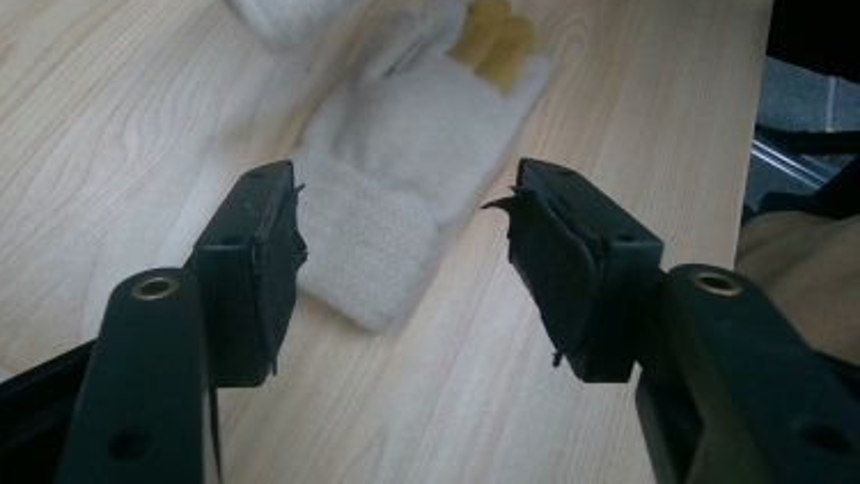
Tell me if the fuzzy cream glove seen at (404, 143) would slide into a 2.1 in opening without touching the sides. Return JSON. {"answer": false}
what is distance of the fuzzy cream glove seen at (404, 143) to the camera
Answer in inches. Return JSON. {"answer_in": 9.5}
